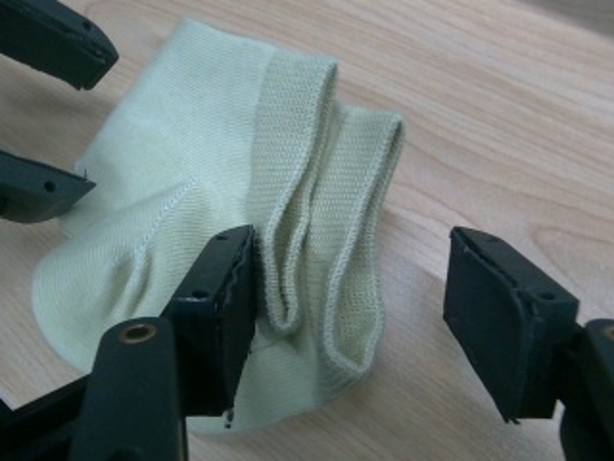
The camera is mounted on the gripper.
### Tell me the distance from the viewpoint to the pale knitted cloth sock @ (200, 219).
0.100 m

### Quick one: point (574, 436) nearer the lens than point (248, 408)?
Yes

### Give me the depth of point (384, 24).
0.156 m

